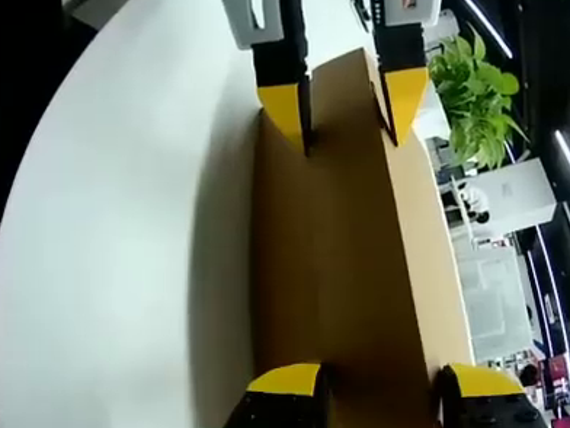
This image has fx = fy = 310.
| the spot at (559, 371) to the spot at (218, 86) depth separation | 172 centimeters |
| camera-nearest of the spot at (553, 155) and the spot at (292, 310) | The spot at (292, 310) |
| estimated depth of the spot at (370, 380) | 10 centimeters |
| the spot at (544, 51) or the spot at (175, 136) farther away | The spot at (544, 51) |
| real distance the spot at (175, 136) to the spot at (544, 51) | 443 centimeters |
